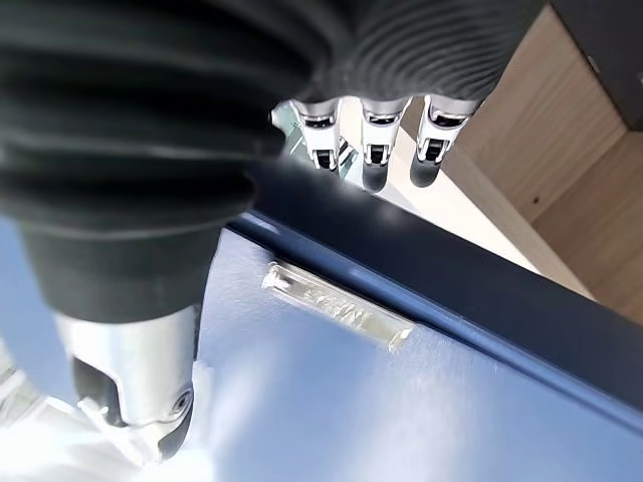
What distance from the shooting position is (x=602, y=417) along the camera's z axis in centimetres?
12.1

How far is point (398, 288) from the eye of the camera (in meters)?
0.119

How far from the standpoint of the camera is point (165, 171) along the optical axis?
61 mm

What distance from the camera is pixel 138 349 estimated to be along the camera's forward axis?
0.085m

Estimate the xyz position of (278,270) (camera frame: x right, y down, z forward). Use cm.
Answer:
(-1.0, 0.6, 12.2)

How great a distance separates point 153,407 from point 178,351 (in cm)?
1.8

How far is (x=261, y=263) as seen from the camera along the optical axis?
124 mm

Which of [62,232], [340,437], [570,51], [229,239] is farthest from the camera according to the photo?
[570,51]

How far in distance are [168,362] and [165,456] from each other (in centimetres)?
3.8

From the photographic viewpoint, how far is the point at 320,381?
0.502 feet

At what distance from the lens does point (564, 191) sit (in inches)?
19.92

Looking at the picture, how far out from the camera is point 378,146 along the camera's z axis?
0.159m

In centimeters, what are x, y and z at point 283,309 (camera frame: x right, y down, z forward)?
(-0.9, 2.3, 13.3)

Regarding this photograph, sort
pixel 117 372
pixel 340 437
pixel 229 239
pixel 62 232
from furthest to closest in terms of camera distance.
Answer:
pixel 340 437 → pixel 229 239 → pixel 117 372 → pixel 62 232

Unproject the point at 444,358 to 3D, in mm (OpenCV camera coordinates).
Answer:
(56, 42, 127)

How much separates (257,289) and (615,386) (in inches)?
5.80

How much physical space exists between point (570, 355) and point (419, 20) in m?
0.134

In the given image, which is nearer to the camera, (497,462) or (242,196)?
(242,196)

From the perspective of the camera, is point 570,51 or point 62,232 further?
point 570,51

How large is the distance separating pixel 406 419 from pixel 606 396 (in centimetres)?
7.9

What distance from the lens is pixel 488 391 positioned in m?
0.130

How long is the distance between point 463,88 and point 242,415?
191mm

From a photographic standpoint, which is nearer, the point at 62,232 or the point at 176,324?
the point at 62,232
